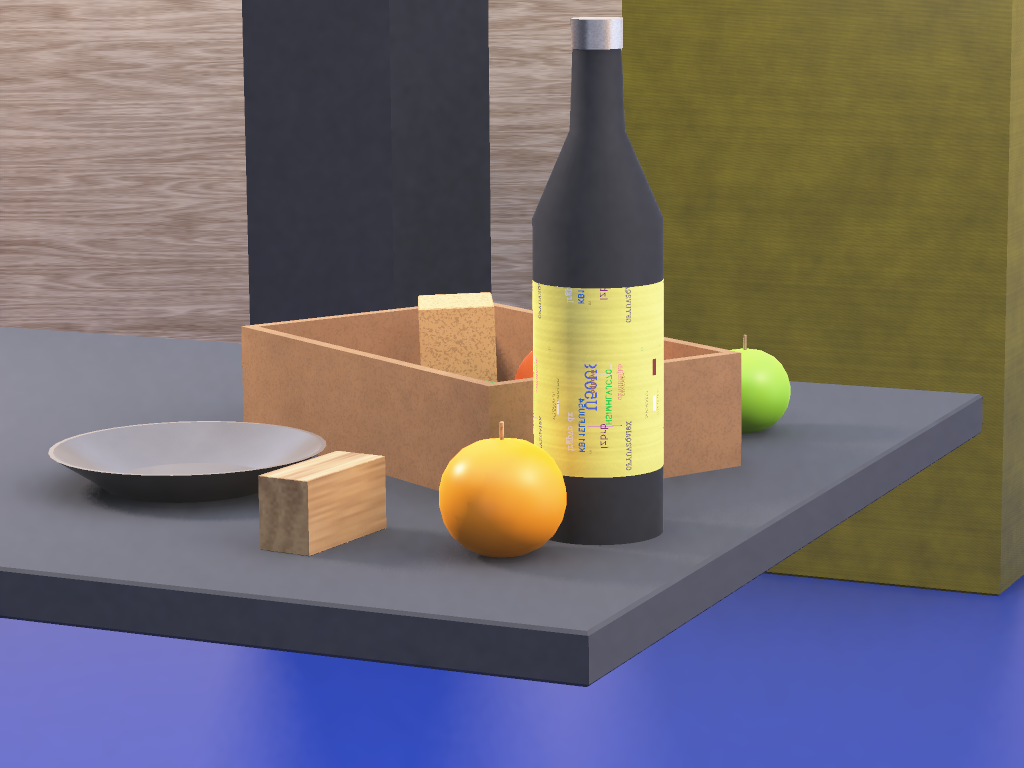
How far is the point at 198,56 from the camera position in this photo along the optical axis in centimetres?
531.1

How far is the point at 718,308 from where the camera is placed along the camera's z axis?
4196mm

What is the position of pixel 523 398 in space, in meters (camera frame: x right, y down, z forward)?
(0.007, 0.009, 1.791)

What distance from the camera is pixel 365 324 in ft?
6.773

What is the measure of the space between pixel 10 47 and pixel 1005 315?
6.927 feet

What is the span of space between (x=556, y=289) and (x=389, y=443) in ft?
0.824

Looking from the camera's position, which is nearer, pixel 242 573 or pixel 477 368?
pixel 242 573

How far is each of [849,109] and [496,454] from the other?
8.252 ft

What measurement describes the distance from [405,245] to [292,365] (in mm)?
2268

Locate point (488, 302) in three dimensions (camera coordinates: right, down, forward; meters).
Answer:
(-0.015, -0.054, 1.919)

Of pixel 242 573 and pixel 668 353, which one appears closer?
pixel 242 573

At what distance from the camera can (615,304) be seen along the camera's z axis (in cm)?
165.9

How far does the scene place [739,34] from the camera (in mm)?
4114

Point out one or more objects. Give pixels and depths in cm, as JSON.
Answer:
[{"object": "bottle", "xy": [600, 310], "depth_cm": 165.9}, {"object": "box", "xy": [458, 334], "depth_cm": 190.2}]

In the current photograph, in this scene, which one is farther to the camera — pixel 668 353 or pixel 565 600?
pixel 668 353

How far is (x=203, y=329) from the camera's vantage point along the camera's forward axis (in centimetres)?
540.0

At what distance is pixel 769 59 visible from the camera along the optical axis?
4102mm

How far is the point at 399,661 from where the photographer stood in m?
1.543
